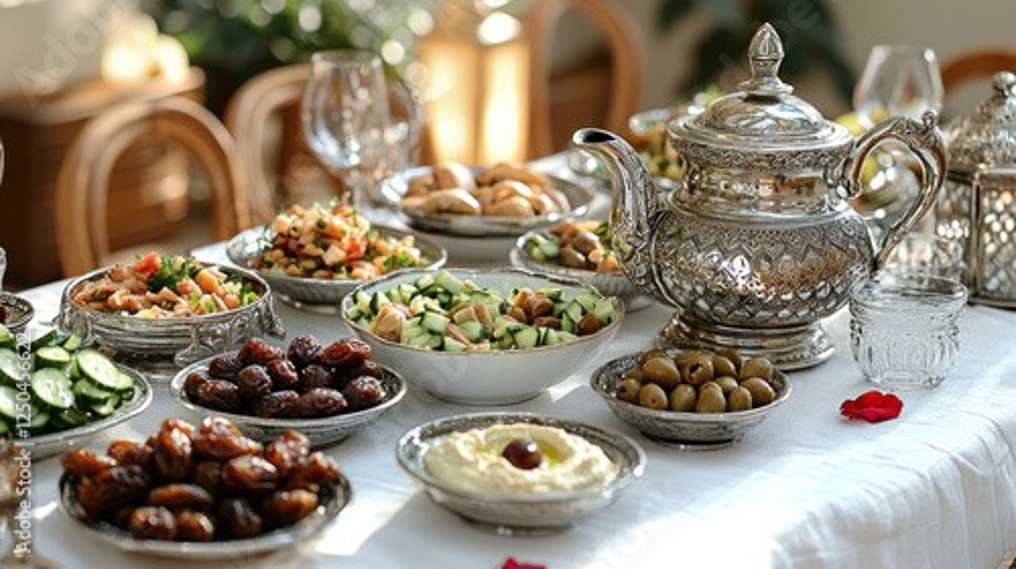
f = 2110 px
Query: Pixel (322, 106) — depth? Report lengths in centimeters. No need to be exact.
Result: 193 centimeters.
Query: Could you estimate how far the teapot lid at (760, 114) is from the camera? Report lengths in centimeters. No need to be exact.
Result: 154 centimeters.
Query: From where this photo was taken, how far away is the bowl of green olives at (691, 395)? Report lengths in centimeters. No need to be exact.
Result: 141 centimeters.
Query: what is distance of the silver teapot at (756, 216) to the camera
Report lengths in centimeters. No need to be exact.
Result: 155 centimeters.
